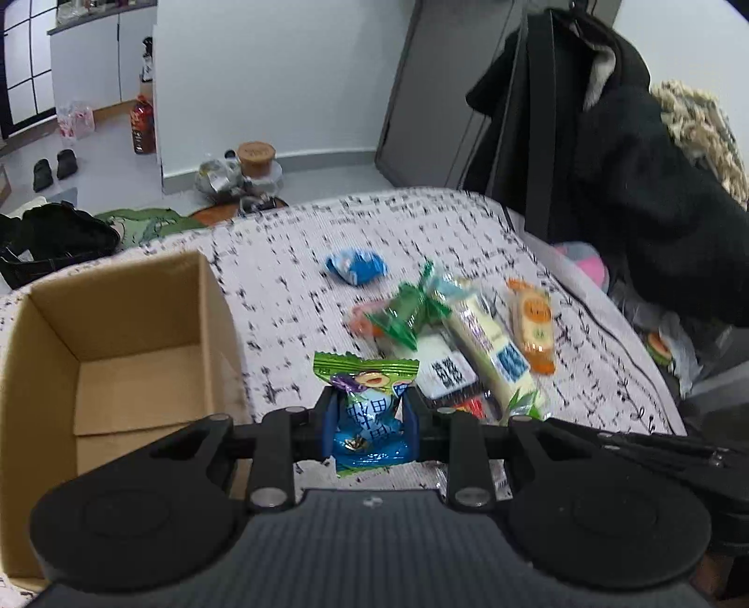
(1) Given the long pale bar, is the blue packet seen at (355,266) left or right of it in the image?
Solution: Left.
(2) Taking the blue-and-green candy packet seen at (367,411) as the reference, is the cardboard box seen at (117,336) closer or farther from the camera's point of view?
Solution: Farther.
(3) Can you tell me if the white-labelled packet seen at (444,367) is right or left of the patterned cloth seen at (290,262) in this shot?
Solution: Right.
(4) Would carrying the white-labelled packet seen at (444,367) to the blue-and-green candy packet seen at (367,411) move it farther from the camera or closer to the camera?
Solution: Closer.
